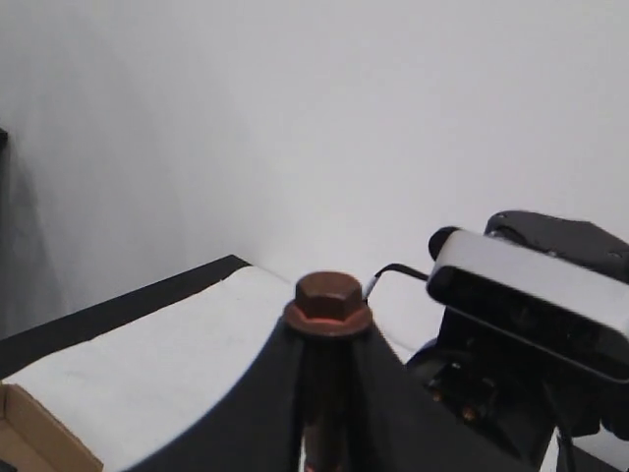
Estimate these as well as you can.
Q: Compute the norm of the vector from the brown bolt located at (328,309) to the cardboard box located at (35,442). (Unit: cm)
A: 51.1
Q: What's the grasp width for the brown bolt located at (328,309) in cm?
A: 1.8
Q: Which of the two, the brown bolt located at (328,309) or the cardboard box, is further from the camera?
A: cardboard box
